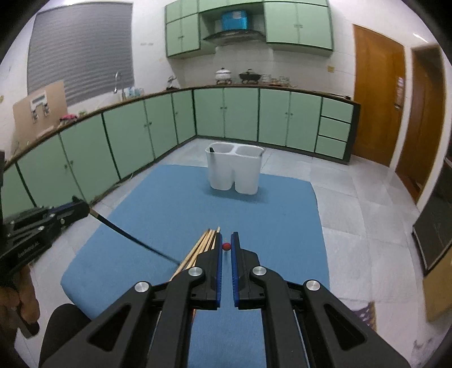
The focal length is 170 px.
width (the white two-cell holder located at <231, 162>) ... 14.4 centimetres
